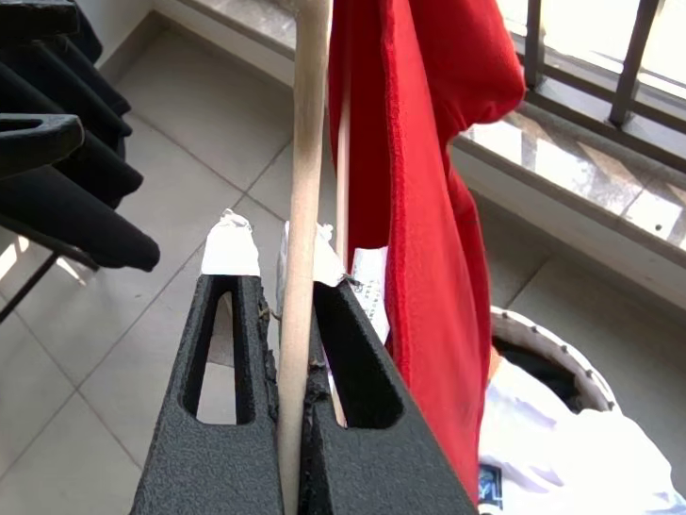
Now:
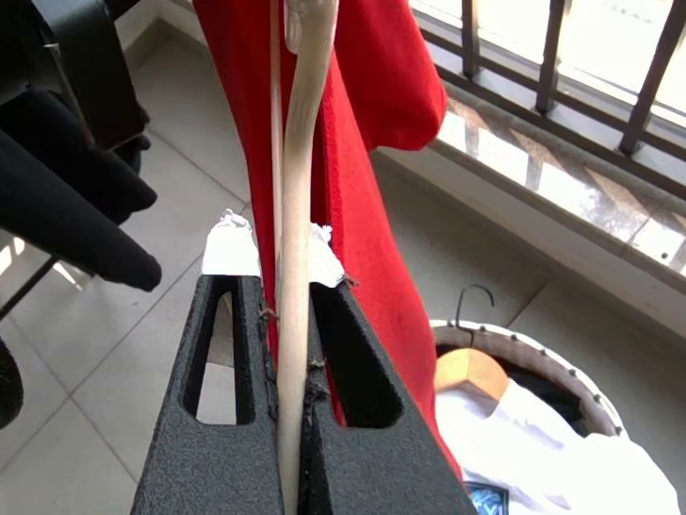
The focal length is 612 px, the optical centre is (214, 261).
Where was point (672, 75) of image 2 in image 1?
[657, 40]
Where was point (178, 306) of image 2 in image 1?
[181, 297]
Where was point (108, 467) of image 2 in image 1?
[115, 458]
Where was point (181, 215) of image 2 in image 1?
[181, 206]
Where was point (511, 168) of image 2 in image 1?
[503, 145]
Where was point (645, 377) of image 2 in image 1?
[647, 352]
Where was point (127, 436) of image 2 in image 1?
[133, 427]
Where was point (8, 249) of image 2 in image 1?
[13, 247]
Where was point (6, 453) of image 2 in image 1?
[16, 447]
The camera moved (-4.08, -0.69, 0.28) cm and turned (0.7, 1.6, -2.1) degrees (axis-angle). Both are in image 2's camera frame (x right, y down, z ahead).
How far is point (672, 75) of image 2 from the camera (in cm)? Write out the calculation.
Same point in image 1: (657, 40)
Lens distortion: too large to triangulate
Depth by eye ≈ 74.3 cm
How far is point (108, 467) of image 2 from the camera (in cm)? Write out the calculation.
Same point in image 1: (115, 458)
Lens distortion: small
Without the rotation = (115, 458) rotated by (-0.7, -1.6, 2.1) degrees = (90, 463)
Disparity in x = 90 - 108 = -18 px
Pixels from centre = 90 - 214 = -124 px
Depth = (focal length * move right - pixels from centre * move ahead) / disparity = (612 * (-4.08) - (-124) * 0.28) / (-18) = (-2496.96 - (-34.72)) / (-18) = -2462.24 / (-18) = 136.8 cm
